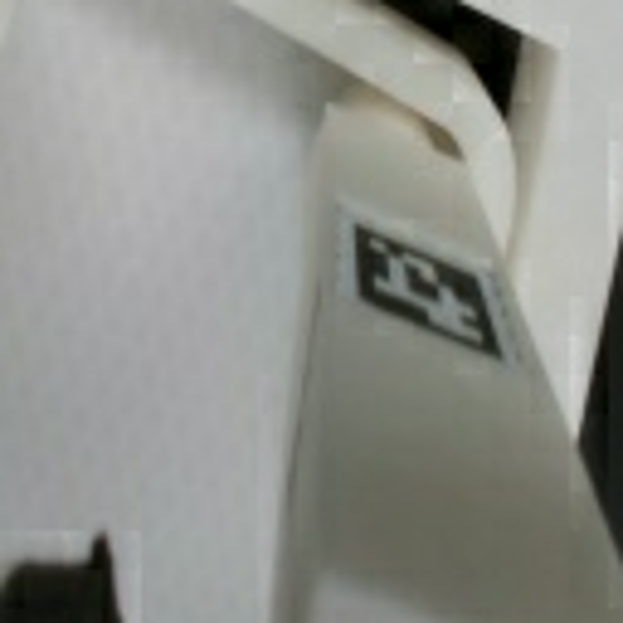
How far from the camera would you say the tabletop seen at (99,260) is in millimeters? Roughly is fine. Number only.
190
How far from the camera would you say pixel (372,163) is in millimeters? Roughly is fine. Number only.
140
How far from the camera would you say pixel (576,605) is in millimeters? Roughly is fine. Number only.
66
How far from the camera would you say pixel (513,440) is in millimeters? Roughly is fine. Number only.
84
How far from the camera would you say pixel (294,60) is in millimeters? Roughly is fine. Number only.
180
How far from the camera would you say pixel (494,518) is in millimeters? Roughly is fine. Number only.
71
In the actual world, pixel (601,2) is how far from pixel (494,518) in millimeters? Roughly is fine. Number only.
101
